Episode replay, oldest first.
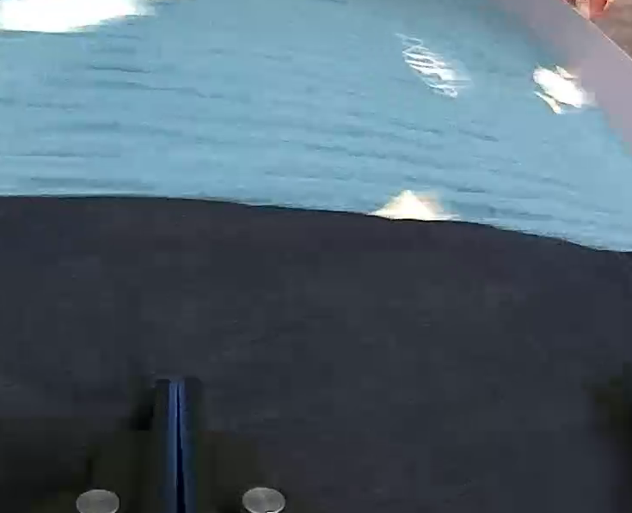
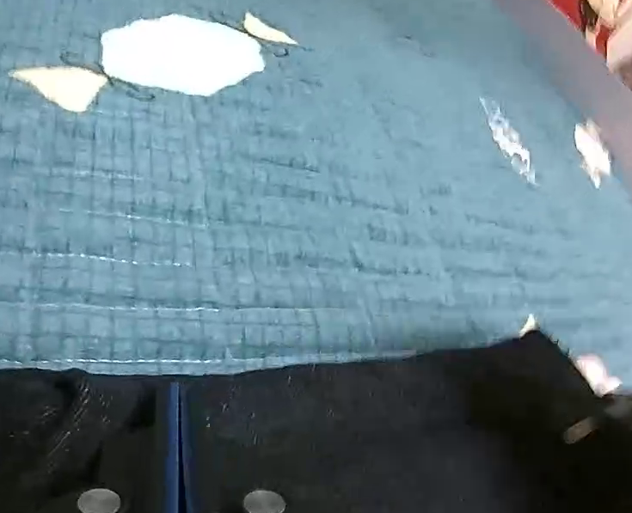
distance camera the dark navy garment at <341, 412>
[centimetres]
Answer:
16.7 cm
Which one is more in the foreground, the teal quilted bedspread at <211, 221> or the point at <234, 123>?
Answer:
The teal quilted bedspread at <211, 221>
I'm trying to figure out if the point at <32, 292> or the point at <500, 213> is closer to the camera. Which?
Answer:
The point at <32, 292>
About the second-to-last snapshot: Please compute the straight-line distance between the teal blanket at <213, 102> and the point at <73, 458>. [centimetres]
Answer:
18.7 cm
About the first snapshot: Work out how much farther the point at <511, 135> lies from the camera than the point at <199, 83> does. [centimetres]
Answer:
11.1 cm
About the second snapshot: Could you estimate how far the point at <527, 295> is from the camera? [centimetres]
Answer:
29.2 cm
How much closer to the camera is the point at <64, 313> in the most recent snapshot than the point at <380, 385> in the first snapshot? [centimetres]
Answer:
2.9 cm
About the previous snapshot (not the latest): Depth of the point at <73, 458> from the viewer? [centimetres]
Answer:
11.0 cm
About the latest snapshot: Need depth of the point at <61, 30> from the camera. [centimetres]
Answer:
19.7 cm
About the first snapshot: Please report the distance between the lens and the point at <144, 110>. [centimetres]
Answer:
22.4 cm
